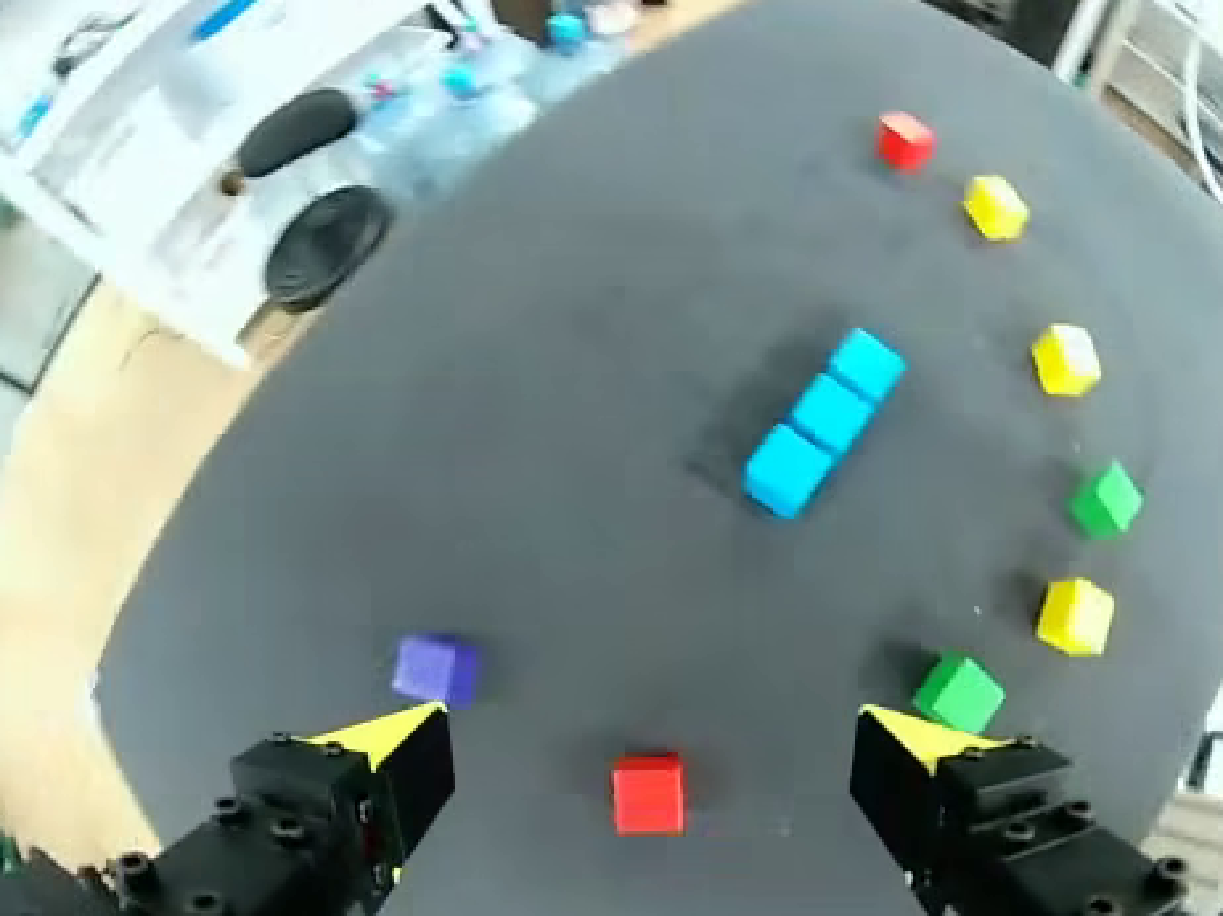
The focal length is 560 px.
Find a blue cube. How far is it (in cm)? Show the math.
Position in the image: (787, 469)
Opposite edges: (755, 451), (813, 492)
Span in pixels = √((813 − 755)² + (492 − 451)²) = 71 px
Physical span ≈ 3.3 cm
Depth = focal length × physical span / span in pixels = 560 × 3.3 / 71 = 26.0 cm
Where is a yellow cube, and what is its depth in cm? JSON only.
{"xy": [1076, 623], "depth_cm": 21.8}
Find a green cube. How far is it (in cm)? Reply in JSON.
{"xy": [956, 694], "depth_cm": 21.9}
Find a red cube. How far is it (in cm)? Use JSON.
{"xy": [644, 777], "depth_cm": 22.5}
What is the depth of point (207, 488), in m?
0.316
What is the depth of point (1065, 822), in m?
0.054
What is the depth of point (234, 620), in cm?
28.9
